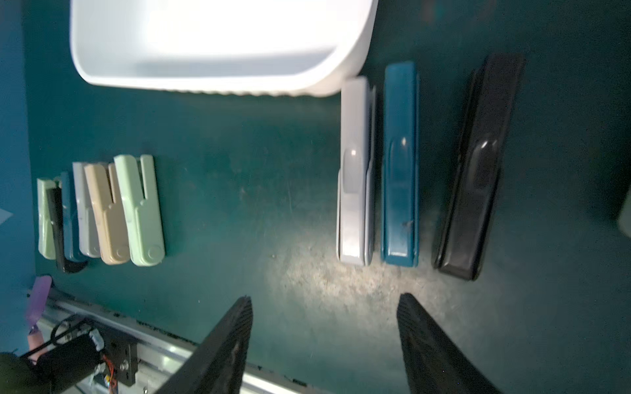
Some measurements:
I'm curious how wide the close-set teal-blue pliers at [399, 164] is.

1.0 in

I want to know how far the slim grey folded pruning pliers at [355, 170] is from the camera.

7.1 in

